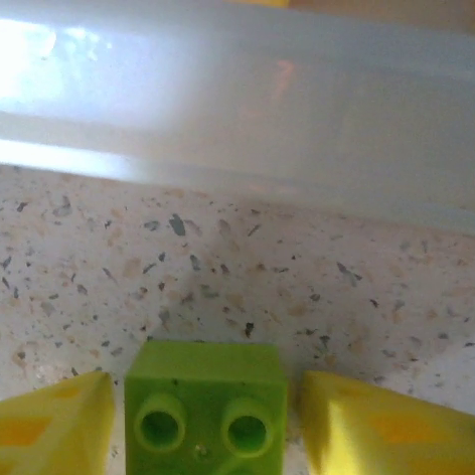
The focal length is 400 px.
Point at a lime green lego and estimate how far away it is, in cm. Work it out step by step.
Position in the image: (203, 404)
Opposite edges: (125, 411), (286, 411)
Size in pixels = 286 - 125 = 161 px
Real size: about 3.0 cm
Distance from the camera = focal length * real size / size in pixels = 400 * 3.0 / 161 = 7.5 cm
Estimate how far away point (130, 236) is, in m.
0.092
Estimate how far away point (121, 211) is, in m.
0.091
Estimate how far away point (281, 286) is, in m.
0.091
